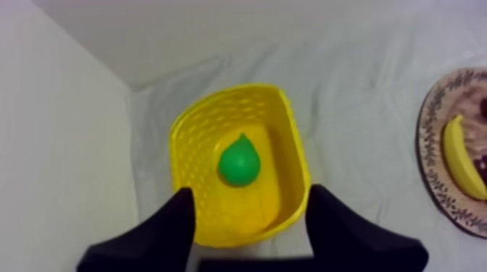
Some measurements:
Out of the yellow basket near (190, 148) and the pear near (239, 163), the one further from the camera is the yellow basket.
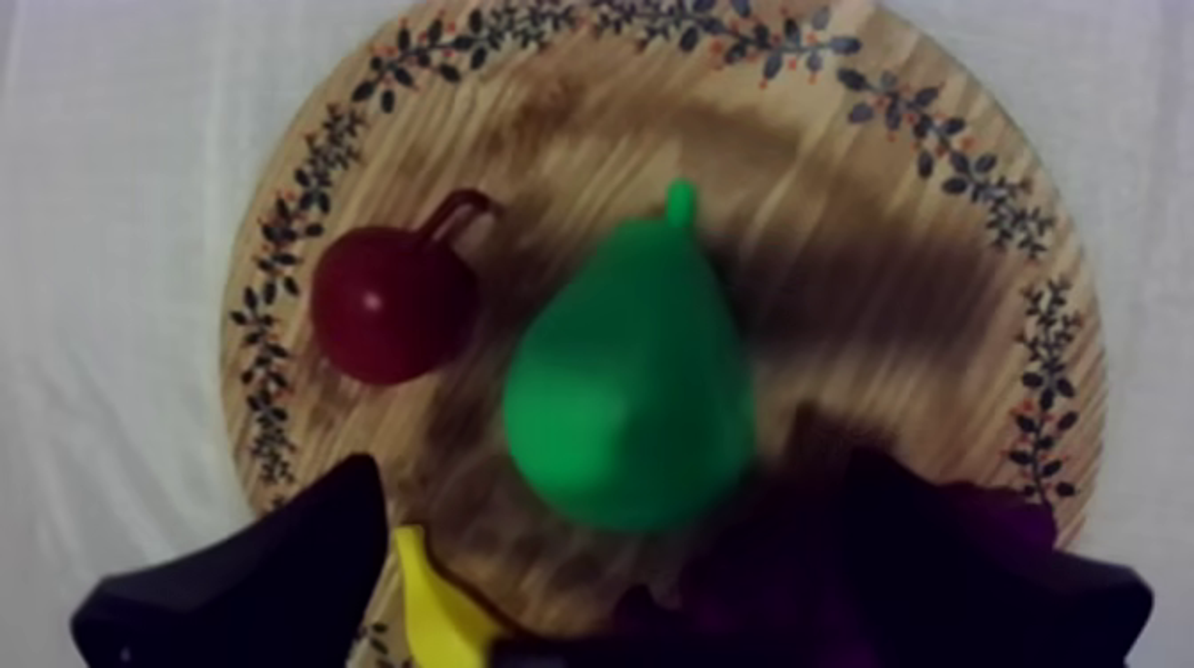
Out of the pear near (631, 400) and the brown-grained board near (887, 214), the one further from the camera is the brown-grained board.
